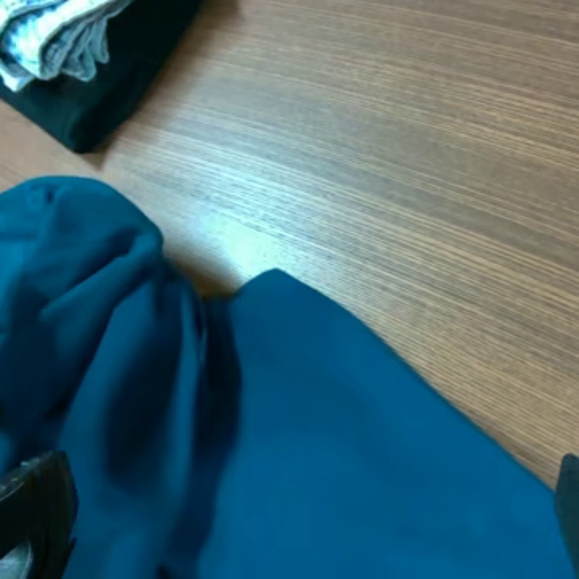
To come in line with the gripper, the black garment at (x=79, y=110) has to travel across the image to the right.
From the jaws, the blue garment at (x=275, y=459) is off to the left as seen in the photo.
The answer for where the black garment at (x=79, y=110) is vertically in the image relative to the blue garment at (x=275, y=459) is up.
